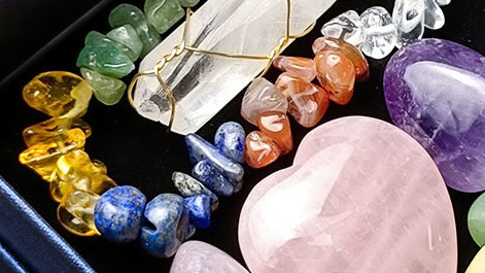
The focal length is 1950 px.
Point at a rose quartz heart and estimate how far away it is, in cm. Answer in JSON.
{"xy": [354, 227], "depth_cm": 26.8}
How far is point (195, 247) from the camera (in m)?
0.27
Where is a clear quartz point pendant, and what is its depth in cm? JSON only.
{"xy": [230, 40], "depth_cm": 28.2}
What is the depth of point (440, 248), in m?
0.27
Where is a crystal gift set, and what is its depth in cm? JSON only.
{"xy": [336, 163], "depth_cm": 27.0}
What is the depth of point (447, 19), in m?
0.29
